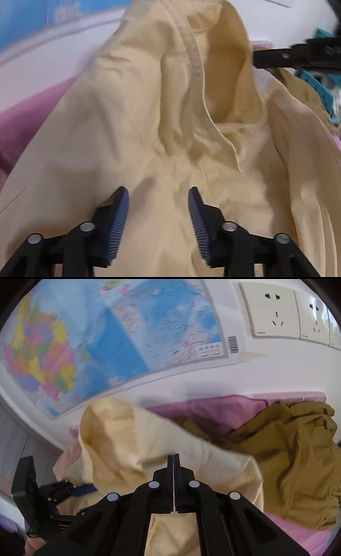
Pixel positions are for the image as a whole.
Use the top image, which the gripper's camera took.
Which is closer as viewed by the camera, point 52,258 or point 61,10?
point 52,258

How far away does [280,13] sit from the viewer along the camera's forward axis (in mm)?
308

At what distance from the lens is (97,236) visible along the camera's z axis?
64mm

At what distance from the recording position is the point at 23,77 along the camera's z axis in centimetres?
16.3

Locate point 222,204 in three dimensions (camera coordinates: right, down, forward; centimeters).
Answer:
(5.5, 6.9, 18.1)

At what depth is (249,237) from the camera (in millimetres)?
62

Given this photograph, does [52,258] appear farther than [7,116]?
No

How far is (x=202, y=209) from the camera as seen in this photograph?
0.09 m

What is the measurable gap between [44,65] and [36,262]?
0.21 meters

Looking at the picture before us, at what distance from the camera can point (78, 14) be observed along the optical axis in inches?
6.03

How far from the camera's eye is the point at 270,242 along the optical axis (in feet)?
0.20

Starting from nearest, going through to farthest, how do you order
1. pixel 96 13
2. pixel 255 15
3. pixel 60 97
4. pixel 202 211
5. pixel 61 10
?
1. pixel 202 211
2. pixel 61 10
3. pixel 96 13
4. pixel 60 97
5. pixel 255 15

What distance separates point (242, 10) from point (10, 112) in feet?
1.36

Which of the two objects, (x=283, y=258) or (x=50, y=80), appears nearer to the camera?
(x=283, y=258)

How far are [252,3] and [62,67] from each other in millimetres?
348

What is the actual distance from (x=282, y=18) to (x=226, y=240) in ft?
1.67

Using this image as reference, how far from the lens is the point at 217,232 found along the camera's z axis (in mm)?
69

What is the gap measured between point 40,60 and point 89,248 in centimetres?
21.3

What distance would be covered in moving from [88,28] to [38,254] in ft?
0.73

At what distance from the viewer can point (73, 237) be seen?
59 millimetres

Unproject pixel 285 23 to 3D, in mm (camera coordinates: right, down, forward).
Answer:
(306, -307, 345)

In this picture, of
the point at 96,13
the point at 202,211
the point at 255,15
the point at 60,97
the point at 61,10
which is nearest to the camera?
the point at 202,211

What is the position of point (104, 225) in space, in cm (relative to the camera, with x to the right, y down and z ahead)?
(-2.9, 3.8, 7.0)
